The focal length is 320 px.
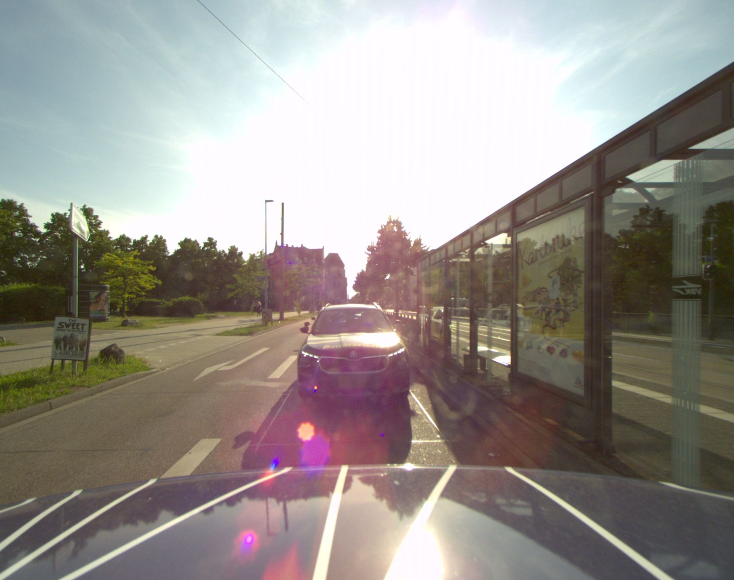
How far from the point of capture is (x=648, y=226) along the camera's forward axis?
4.42 meters

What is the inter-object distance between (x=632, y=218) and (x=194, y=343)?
1372 centimetres

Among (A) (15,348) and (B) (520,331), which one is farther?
(A) (15,348)

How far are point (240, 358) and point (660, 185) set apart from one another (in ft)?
32.8

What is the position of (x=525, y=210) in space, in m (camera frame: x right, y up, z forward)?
(1.81, 0.90, 3.88)

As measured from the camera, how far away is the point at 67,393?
5381 mm

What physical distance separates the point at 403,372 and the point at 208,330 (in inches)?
644

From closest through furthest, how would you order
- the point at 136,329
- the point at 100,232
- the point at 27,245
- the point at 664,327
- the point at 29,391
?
the point at 29,391, the point at 664,327, the point at 136,329, the point at 27,245, the point at 100,232

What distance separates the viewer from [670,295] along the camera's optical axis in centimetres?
2331

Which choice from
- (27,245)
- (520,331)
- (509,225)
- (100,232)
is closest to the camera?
(520,331)

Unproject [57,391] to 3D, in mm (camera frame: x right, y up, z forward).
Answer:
(-5679, -1863, 5369)

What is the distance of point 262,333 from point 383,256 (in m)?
7.68

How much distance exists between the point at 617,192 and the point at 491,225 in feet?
7.20

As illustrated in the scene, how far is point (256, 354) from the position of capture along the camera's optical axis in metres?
10.7

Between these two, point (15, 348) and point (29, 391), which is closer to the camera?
point (29, 391)

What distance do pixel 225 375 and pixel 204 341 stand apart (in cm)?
695

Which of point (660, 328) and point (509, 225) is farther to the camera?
point (660, 328)

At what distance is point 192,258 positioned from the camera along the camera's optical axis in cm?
5039

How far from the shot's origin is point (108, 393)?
18.7 ft

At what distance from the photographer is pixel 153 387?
21.0 feet

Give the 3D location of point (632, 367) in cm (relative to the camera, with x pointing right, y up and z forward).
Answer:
(729, -216, 924)

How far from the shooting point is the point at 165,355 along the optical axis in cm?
974

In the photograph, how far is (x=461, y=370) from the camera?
699 cm
